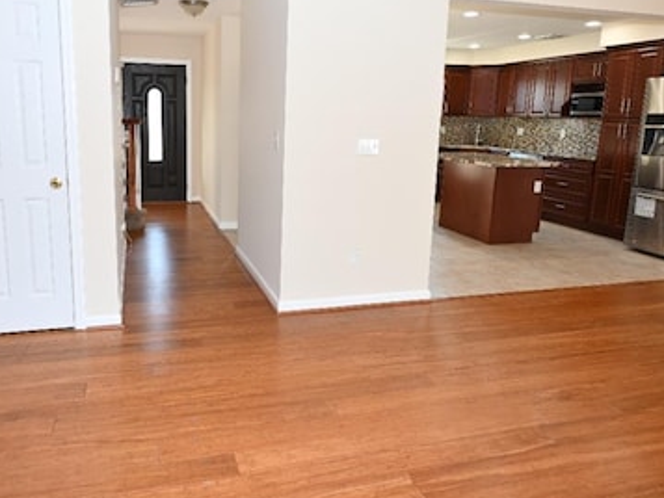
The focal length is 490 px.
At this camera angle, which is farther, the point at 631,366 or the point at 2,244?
the point at 631,366

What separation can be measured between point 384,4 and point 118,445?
10.2 feet

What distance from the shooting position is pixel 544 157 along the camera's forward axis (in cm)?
764

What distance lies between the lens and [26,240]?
2.82 m

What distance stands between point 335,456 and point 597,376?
1735mm

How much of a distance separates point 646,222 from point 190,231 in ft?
16.5

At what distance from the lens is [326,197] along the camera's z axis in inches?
140

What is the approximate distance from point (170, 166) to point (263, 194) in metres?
4.04

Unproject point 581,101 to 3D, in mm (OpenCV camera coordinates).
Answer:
(3241, -2025, 6972)

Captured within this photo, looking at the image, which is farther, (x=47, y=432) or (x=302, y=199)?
(x=302, y=199)

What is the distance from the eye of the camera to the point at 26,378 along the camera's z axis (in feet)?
8.16

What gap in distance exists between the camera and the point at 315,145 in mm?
3410

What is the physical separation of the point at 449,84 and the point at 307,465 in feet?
25.5

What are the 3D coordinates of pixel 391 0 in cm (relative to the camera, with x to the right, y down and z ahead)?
(40, -174, 333)

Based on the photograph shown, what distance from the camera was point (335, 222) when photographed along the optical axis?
3.63 m

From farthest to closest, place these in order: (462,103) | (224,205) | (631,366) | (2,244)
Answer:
(462,103), (224,205), (631,366), (2,244)

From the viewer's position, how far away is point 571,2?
3.91 metres

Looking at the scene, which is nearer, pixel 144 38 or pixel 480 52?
pixel 144 38

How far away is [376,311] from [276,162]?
134 centimetres

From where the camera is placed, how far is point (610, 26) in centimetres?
629

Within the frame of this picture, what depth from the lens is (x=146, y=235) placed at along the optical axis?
5469 millimetres

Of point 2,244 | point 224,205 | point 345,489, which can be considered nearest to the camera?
point 345,489

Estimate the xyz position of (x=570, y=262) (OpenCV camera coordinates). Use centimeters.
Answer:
(233, 9, 544)
